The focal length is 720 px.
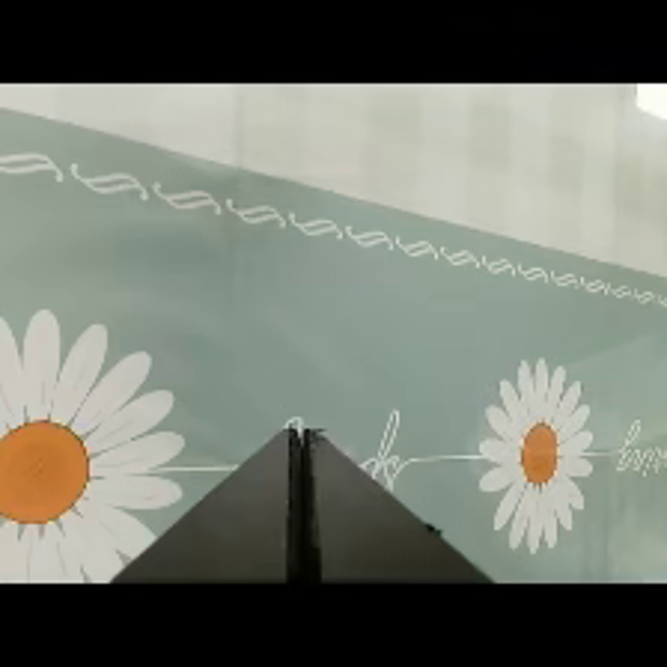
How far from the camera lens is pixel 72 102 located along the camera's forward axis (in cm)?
27.5

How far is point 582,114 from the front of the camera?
0.481 meters

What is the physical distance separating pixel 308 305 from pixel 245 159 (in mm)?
74

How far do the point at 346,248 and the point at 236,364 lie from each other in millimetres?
86

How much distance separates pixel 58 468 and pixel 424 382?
19.9 cm

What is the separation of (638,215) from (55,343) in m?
0.432

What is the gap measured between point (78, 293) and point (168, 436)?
69 mm

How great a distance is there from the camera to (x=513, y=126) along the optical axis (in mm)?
437

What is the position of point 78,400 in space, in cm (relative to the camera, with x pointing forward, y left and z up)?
(27.7, 9.0, -2.1)

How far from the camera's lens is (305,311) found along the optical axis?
13.47 inches

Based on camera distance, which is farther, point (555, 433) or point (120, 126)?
point (555, 433)

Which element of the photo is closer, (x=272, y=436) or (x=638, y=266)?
(x=272, y=436)

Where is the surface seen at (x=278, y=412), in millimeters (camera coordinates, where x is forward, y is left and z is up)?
(333, 15, -31)

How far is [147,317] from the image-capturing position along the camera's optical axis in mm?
294

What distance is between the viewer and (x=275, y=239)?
1.090ft

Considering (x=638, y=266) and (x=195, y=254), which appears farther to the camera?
(x=638, y=266)

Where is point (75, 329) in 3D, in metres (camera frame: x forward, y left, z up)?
(0.276, 0.091, 0.006)

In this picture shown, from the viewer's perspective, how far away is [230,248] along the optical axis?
0.318 metres

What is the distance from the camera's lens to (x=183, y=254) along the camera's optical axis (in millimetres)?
304

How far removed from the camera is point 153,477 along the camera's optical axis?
29.5cm

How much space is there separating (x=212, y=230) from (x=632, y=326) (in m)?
0.350
